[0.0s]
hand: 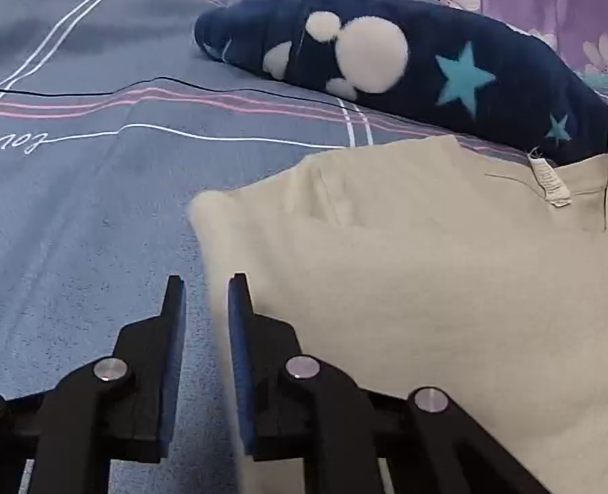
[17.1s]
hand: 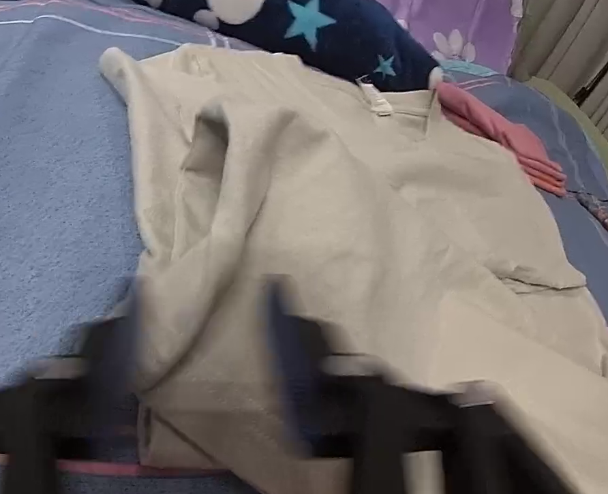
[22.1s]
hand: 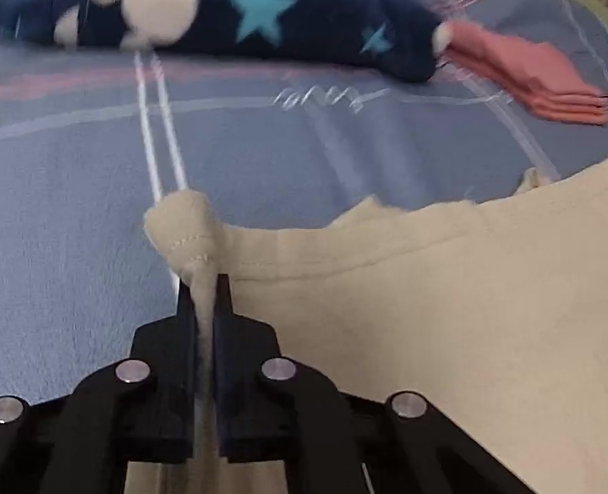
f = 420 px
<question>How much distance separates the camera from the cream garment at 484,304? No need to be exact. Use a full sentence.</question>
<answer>Seen from the camera, the cream garment at 484,304 lies at a depth of 199 millimeters.</answer>
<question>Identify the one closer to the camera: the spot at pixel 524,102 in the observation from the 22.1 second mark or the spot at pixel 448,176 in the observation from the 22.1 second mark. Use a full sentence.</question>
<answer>The nearer to the camera, of the spot at pixel 524,102 in the observation from the 22.1 second mark and the spot at pixel 448,176 in the observation from the 22.1 second mark, is the spot at pixel 448,176 in the observation from the 22.1 second mark.</answer>
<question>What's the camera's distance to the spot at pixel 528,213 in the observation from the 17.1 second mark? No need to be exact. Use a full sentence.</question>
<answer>The spot at pixel 528,213 in the observation from the 17.1 second mark appears at a camera distance of 414 millimeters.</answer>
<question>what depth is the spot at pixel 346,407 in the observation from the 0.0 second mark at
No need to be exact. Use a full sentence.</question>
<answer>Looking through the camera, the spot at pixel 346,407 in the observation from the 0.0 second mark is about 76 millimeters away.</answer>
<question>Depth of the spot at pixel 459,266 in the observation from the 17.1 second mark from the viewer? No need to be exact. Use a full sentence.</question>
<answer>The spot at pixel 459,266 in the observation from the 17.1 second mark has a depth from the camera of 249 millimeters.</answer>
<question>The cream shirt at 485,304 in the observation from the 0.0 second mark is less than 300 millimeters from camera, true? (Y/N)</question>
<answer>Y</answer>
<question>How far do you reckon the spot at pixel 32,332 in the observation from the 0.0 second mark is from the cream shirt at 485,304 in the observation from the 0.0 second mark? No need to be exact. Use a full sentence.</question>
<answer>As the crow flies, the spot at pixel 32,332 in the observation from the 0.0 second mark to the cream shirt at 485,304 in the observation from the 0.0 second mark is 202 millimeters.</answer>
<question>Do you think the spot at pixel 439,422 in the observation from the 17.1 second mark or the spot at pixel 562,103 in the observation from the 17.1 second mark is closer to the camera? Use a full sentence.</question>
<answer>When the spot at pixel 439,422 in the observation from the 17.1 second mark and the spot at pixel 562,103 in the observation from the 17.1 second mark are compared by distance to the camera, the closer is the spot at pixel 439,422 in the observation from the 17.1 second mark.</answer>
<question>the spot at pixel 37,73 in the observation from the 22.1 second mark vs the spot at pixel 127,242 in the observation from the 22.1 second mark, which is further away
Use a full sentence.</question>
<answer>Ranking the spot at pixel 37,73 in the observation from the 22.1 second mark and the spot at pixel 127,242 in the observation from the 22.1 second mark by depth, the farther comes out as the spot at pixel 37,73 in the observation from the 22.1 second mark.</answer>
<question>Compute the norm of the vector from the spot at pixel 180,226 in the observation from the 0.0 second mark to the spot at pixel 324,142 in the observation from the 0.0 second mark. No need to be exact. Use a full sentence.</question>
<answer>The spot at pixel 180,226 in the observation from the 0.0 second mark and the spot at pixel 324,142 in the observation from the 0.0 second mark are 113 millimeters apart.</answer>
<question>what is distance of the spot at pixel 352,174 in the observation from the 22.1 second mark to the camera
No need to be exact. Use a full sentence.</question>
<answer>The depth of the spot at pixel 352,174 in the observation from the 22.1 second mark is 237 millimeters.</answer>
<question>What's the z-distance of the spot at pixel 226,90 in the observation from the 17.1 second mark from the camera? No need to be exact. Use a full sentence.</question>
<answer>In camera coordinates, the spot at pixel 226,90 in the observation from the 17.1 second mark has a depth of 263 millimeters.</answer>
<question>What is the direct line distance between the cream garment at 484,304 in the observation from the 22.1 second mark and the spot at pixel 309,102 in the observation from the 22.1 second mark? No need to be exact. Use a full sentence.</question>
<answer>Between the cream garment at 484,304 in the observation from the 22.1 second mark and the spot at pixel 309,102 in the observation from the 22.1 second mark, the distance is 170 millimeters.</answer>
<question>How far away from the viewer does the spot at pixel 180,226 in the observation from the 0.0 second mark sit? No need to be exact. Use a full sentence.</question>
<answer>The estimated depth of the spot at pixel 180,226 in the observation from the 0.0 second mark from the camera is 195 millimeters.</answer>
